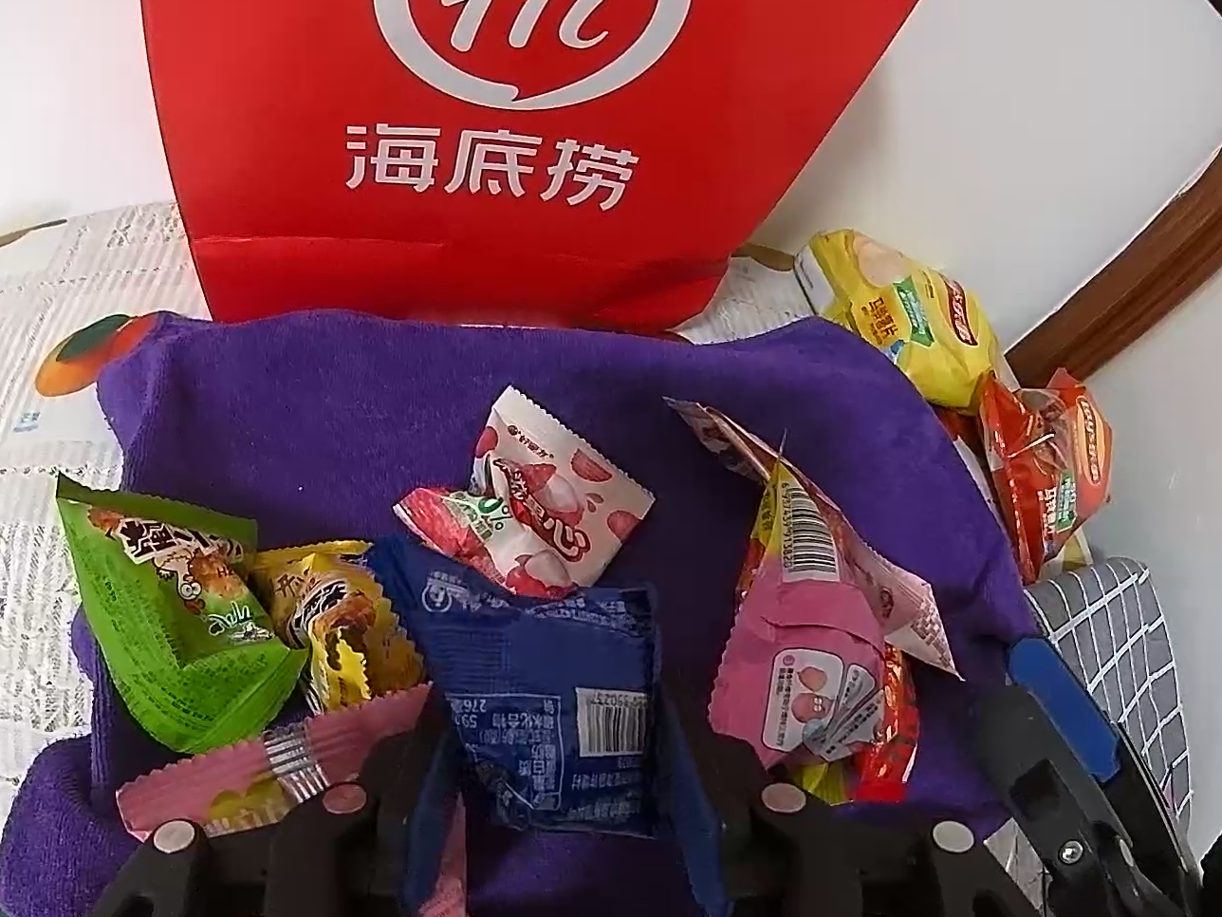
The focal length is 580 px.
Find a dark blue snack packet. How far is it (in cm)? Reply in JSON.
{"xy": [543, 683], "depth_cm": 9.9}
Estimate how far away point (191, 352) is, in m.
0.164
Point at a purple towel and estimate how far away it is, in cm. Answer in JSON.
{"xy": [300, 422], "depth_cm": 18.1}
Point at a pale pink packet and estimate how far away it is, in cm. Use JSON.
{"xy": [548, 512], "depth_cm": 19.9}
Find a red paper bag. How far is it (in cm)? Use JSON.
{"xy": [458, 101], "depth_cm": 13.5}
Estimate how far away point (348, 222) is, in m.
0.174
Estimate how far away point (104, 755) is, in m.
0.112
